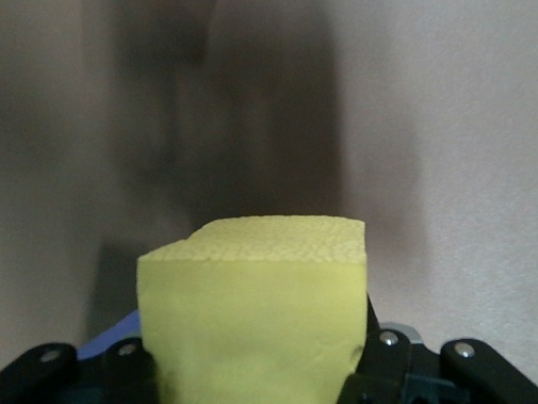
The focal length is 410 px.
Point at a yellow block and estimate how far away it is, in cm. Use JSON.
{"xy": [254, 303], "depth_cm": 9.5}
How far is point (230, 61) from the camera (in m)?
0.190
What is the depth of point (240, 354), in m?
0.096
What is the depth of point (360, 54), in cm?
18.0
